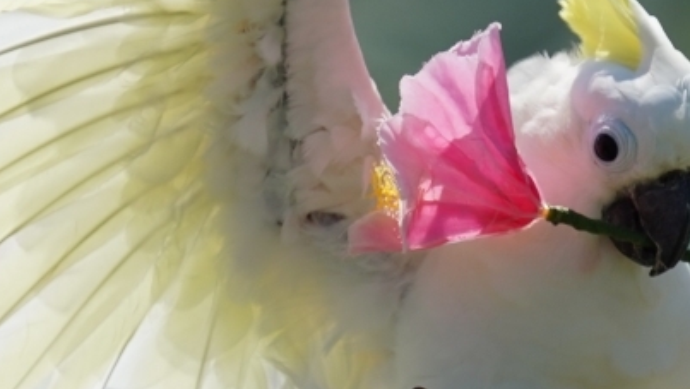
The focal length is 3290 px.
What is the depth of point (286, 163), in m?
1.058
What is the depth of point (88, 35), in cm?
102.4
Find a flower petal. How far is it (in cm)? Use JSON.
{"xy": [458, 148], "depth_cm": 103.7}
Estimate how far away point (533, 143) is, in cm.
107.0
